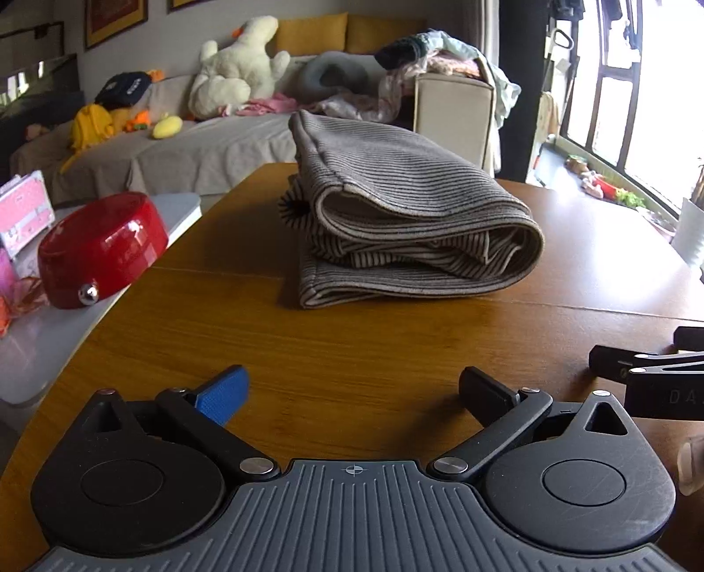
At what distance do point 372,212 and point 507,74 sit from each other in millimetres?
1422

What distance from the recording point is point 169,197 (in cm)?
64.3

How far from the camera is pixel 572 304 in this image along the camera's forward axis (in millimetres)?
200

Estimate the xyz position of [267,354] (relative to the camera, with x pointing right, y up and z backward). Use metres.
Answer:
(-0.045, -0.033, -0.170)

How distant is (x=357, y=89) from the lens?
1250 mm

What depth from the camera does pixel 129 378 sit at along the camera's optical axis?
14.9 centimetres

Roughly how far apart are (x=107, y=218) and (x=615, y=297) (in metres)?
0.640

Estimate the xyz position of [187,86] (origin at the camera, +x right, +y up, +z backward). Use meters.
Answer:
(-0.902, 1.115, -1.368)

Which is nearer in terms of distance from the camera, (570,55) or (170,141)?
(170,141)

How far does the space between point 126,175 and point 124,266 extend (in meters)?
1.010

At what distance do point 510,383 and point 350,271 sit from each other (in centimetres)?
11.4

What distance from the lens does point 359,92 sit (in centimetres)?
125.5

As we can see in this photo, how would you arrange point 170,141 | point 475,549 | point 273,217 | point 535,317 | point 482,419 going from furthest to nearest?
point 170,141 > point 273,217 > point 535,317 > point 482,419 > point 475,549

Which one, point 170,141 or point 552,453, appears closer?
point 552,453

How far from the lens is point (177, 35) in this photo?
132.8 centimetres

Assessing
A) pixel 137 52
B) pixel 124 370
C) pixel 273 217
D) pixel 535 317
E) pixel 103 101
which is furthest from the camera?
pixel 137 52

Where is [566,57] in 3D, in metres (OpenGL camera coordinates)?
(2.547, 2.796, -2.540)

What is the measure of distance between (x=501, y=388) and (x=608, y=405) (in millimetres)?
41

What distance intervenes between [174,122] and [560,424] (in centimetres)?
159.2

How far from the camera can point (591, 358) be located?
0.148 m

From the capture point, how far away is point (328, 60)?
3.943ft

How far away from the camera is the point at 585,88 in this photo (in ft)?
8.011

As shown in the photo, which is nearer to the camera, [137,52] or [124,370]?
[124,370]
